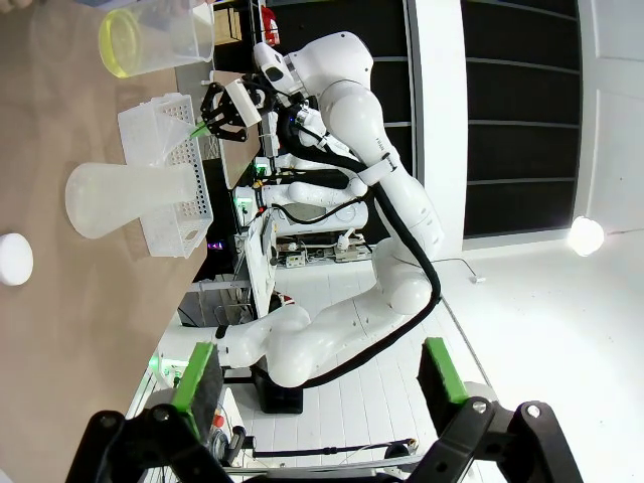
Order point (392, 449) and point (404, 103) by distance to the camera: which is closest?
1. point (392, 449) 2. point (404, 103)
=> 1
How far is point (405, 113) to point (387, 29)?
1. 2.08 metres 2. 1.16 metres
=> 2
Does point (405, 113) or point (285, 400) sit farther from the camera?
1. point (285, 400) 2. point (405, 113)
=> 2
